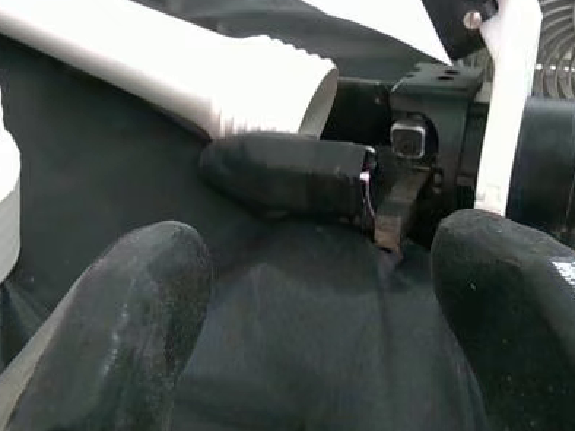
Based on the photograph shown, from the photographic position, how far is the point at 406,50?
34.2cm

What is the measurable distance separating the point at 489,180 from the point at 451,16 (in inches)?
2.01

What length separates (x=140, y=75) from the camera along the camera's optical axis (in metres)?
0.23

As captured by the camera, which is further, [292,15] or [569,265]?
[292,15]

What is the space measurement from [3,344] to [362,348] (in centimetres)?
9.7

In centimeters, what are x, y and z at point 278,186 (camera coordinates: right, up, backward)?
(-0.3, 1.0, -20.2)

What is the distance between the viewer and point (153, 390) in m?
0.07

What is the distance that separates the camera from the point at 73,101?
0.23 meters

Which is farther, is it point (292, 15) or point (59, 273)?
point (292, 15)

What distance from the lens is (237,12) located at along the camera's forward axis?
12.78 inches

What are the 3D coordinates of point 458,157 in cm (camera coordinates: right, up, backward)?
(5.5, 1.9, -19.2)

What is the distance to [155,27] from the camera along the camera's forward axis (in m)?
0.23

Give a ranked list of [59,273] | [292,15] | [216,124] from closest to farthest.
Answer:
1. [59,273]
2. [216,124]
3. [292,15]

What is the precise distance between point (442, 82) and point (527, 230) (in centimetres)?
12.2

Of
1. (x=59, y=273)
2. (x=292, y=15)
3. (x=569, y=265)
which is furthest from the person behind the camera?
(x=292, y=15)

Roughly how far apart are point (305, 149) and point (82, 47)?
103 millimetres

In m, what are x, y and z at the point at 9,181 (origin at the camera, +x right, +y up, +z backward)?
(-0.067, 0.008, -0.141)

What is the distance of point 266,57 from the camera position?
0.22 meters

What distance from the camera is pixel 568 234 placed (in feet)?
0.64

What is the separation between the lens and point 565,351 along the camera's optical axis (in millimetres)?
65

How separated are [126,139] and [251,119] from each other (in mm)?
51
